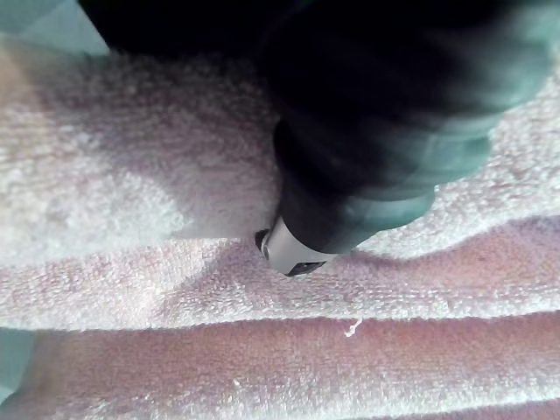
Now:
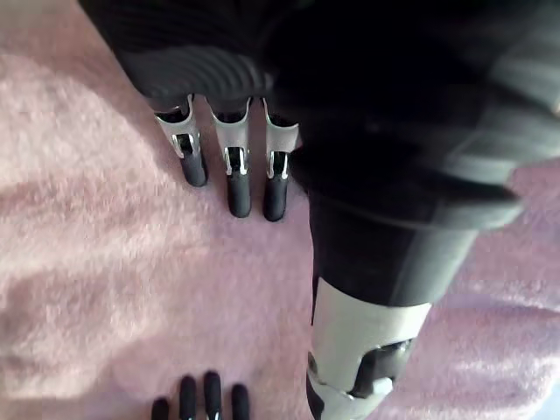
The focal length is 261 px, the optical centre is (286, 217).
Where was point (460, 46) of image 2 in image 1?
on the gripper
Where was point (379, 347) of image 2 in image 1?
moved
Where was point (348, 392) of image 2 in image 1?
on the gripper
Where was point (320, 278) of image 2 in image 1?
on the gripper
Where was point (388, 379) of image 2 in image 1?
on the gripper
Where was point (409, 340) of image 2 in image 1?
on the gripper
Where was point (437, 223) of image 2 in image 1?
on the gripper
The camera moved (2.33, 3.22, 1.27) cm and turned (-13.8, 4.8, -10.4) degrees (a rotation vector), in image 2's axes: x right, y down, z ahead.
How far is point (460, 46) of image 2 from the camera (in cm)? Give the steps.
Same point in image 1: it moves with the camera, so can't triangulate
Depth by eye ≈ 4.1 cm
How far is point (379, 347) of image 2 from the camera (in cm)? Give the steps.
Same point in image 1: it moved, so can't triangulate
Depth by eye ≈ 6.8 cm
